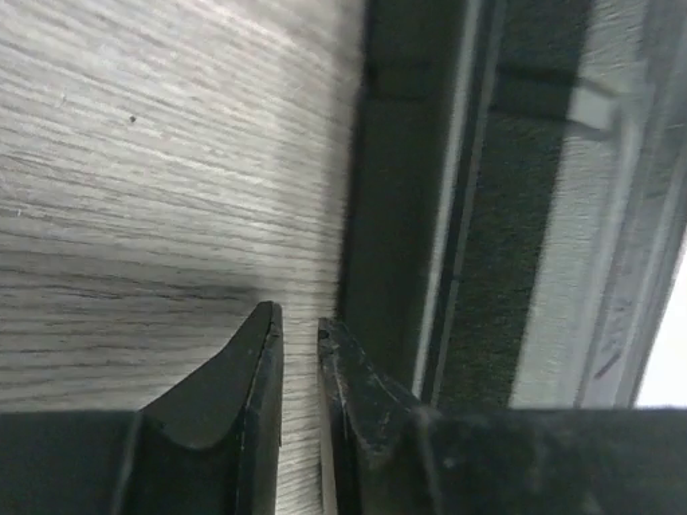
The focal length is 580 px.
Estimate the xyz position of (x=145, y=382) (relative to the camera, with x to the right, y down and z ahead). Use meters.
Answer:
(-0.046, 0.029, 0.131)

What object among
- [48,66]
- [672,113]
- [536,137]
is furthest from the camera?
[672,113]

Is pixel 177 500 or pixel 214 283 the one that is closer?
pixel 177 500

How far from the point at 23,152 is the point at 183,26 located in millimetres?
40

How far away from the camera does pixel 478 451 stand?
3.4 cm

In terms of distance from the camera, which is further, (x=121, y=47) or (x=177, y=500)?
(x=121, y=47)

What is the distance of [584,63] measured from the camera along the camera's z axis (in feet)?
0.417

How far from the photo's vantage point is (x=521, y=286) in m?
0.143

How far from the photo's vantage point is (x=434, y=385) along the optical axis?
157mm

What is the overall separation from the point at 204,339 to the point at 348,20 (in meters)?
0.090

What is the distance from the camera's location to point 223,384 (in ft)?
0.303

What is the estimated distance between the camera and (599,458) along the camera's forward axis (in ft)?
0.113

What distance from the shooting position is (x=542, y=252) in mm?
140

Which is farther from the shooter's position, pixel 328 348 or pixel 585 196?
pixel 585 196

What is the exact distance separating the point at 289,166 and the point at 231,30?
3.8 cm

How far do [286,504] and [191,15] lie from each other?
151 millimetres

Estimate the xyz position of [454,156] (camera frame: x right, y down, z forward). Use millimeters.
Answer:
(26, -24, 141)

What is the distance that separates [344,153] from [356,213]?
0.060 ft

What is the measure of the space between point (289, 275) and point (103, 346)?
2.19 inches

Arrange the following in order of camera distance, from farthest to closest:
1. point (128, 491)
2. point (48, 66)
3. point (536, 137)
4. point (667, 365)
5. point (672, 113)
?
point (667, 365) → point (672, 113) → point (536, 137) → point (48, 66) → point (128, 491)

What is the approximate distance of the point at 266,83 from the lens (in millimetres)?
134

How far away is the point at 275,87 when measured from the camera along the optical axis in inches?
5.40

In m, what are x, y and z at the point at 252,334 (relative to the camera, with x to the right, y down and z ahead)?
(-0.019, 0.016, 0.120)
